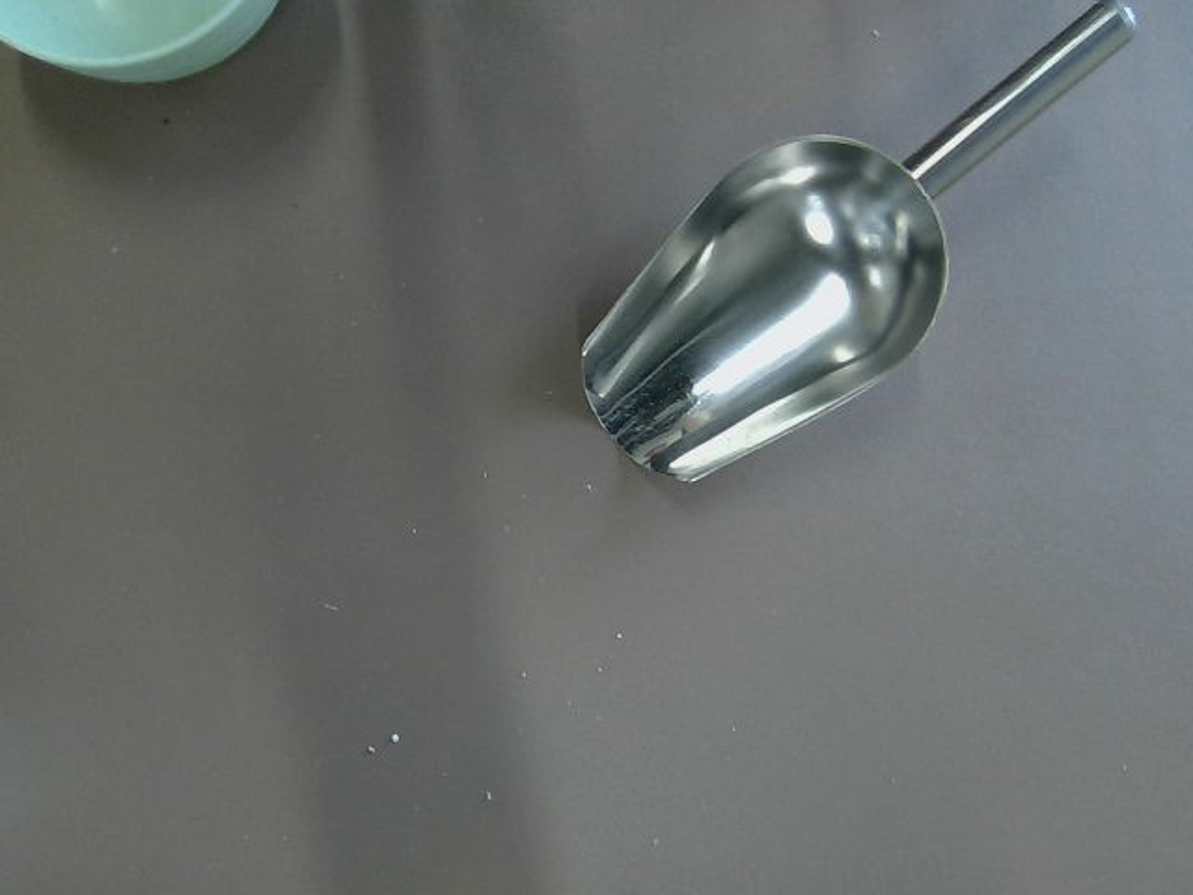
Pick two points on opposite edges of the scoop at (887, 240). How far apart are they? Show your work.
Physical span ≈ 7.9 cm
Opposite edges: (790, 142), (941, 294)
Apparent span = sqrt((941 - 790)^2 + (294 - 142)^2) = 214 px
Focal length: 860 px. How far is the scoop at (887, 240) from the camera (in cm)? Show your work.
Distance from the camera = focal length * physical span / apparent span = 860 * 7.9 / 214 = 31.7 cm
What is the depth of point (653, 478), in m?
0.36
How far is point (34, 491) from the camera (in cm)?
35.9
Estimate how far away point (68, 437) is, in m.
0.36
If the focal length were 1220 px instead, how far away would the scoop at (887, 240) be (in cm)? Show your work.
Distance from the camera = focal length * physical span / apparent span = 1220 * 7.9 / 214 = 45.0 cm
